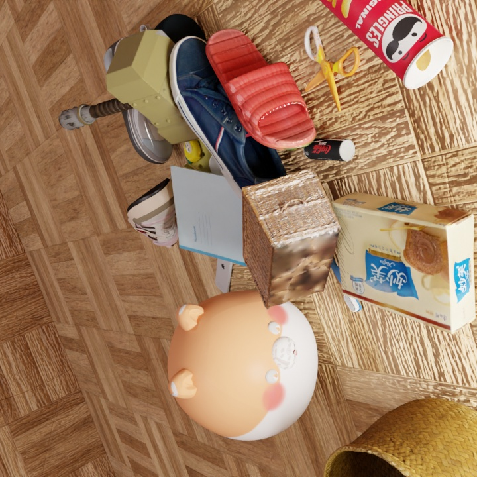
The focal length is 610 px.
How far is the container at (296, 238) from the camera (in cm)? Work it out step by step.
Edges: (289, 174), (289, 302)
Physical size across the view ≈ 19.6 cm
Size in the image = 302 − 174 = 128 px
Depth = focal length × physical size ÷ size in the image = 610 × 19.6 ÷ 128 = 93.4 cm
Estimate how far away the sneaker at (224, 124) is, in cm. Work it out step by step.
Edges: (175, 44), (264, 182)
Physical size across the view ≈ 26.0 cm
Size in the image = √((264 − 175)² + (182 − 44)²) = 164 px
Depth = focal length × physical size ÷ size in the image = 610 × 26.0 ÷ 164 = 96.7 cm
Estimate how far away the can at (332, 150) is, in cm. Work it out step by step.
Edges: (303, 150), (355, 150)
Physical size across the view ≈ 7.6 cm
Size in the image = 355 − 303 = 52 px
Depth = focal length × physical size ÷ size in the image = 610 × 7.6 ÷ 52 = 89.2 cm
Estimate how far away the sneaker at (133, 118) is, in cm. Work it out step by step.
Edges: (106, 50), (164, 163)
Physical size across the view ≈ 25.1 cm
Size in the image = √((164 − 106)² + (163 − 50)²) = 127 px
Depth = focal length × physical size ÷ size in the image = 610 × 25.1 ÷ 127 = 120.6 cm
